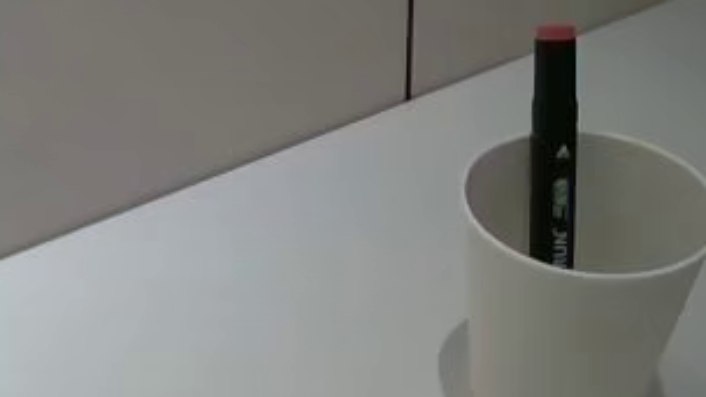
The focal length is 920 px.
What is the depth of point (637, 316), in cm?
29.5
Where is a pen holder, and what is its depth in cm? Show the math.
Pixel: (565, 340)
Endpoints: (470, 302), (686, 296)
Size in the image = sqrt((686 - 470)^2 + (302 - 296)^2) = 216 px
Physical size: about 7.0 cm
Distance = focal length * physical size / size in the image = 920 * 7.0 / 216 = 29.8 cm
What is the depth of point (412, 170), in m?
0.518
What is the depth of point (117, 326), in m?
0.428
